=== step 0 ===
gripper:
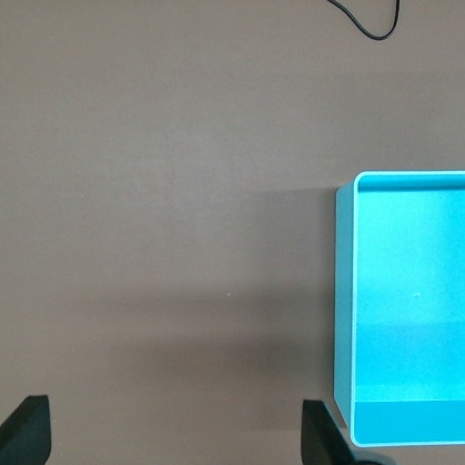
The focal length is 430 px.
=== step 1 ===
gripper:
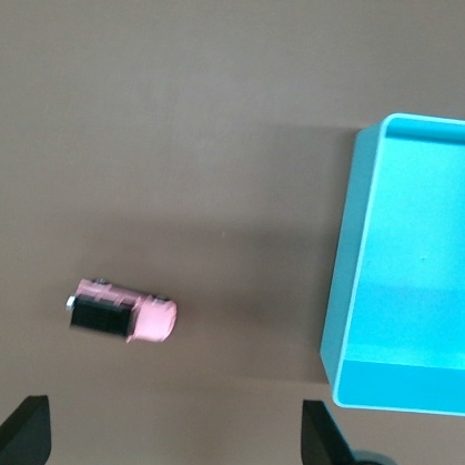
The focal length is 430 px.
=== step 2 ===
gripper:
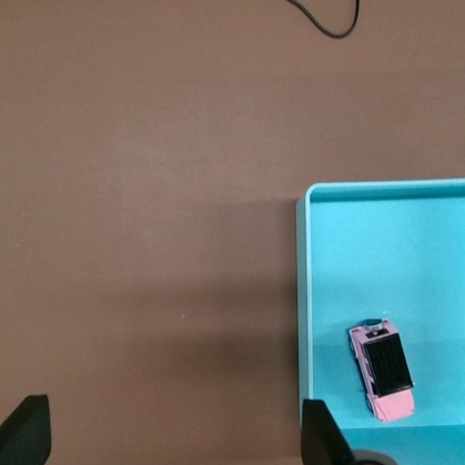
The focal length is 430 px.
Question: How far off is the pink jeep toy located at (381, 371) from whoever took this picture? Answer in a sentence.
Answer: The estimated depth of the pink jeep toy located at (381, 371) from the camera is 19.4 in.

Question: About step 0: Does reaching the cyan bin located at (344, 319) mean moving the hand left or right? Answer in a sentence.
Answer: For alignment with the cyan bin located at (344, 319), the direction of travel is right.

